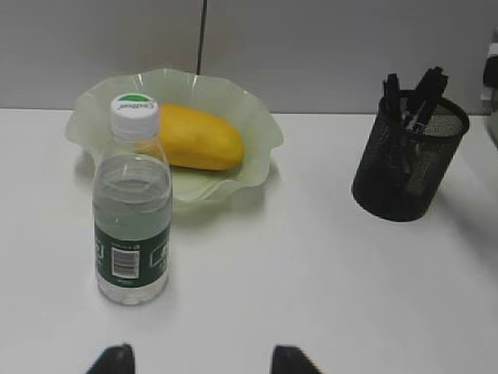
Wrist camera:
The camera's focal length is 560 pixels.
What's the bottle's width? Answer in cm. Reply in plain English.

About 5.6 centimetres across.

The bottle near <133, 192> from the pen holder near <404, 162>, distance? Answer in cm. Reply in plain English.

~27.2 centimetres

